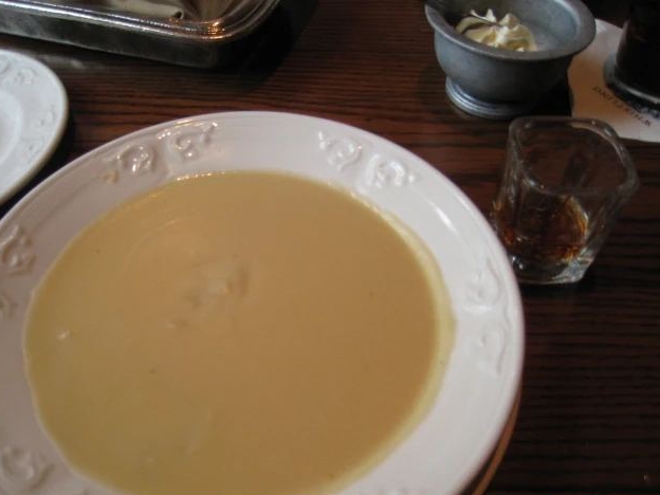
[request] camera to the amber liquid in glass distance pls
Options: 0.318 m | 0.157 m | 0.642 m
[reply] 0.318 m
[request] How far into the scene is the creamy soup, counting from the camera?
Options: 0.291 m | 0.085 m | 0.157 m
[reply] 0.291 m
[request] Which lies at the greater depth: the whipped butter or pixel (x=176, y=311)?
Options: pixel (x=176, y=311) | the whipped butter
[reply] the whipped butter
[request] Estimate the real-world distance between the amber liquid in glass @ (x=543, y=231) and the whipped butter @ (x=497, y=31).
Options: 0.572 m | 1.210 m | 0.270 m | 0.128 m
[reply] 0.128 m
